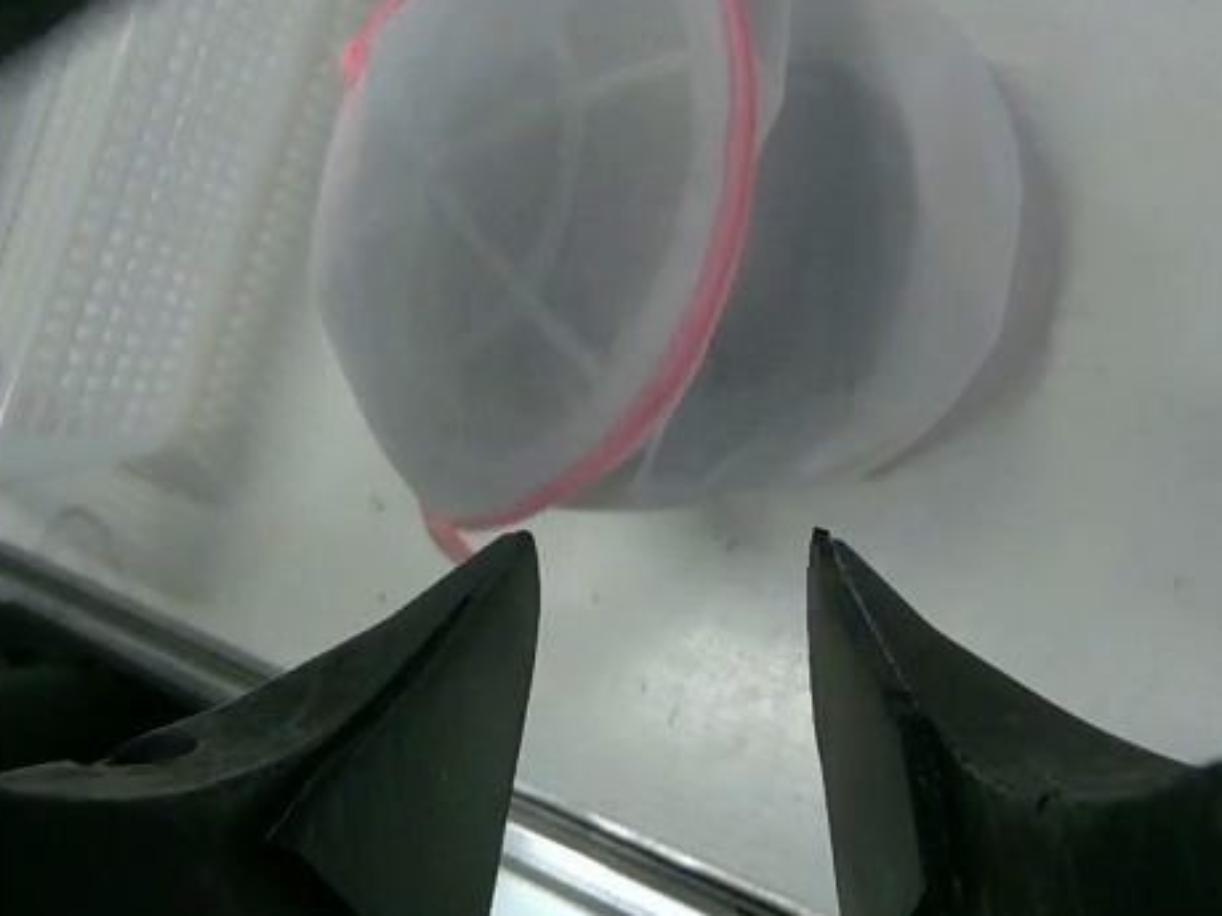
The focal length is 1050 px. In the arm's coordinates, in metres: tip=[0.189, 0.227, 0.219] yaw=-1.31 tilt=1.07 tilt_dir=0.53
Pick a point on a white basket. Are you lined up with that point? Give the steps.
White basket: at (131, 158)
Spot straight below the gripper: (984, 566)
Gap right in the image ~ -0.304 m
Gap up in the image ~ 0.157 m
Image right, in the arm's axes = (cos(yaw), sin(yaw)) = (cos(-1.31), sin(-1.31)) = (0.258, -0.966)
Image up, in the arm's axes = (-sin(yaw), cos(yaw)) = (0.966, 0.258)
Move = gap right * image right + gap up * image up = -0.304 * (0.258, -0.966) + 0.157 * (0.966, 0.258) = (0.073, 0.334) m
Goal = tip + move = (0.189, 0.227) + (0.073, 0.334) = (0.262, 0.561) m
Length of the move = sqrt(0.073**2 + 0.334**2) = 0.342 m
Lined up (within 0.02 m)? 0.342 >= 0.02, so no
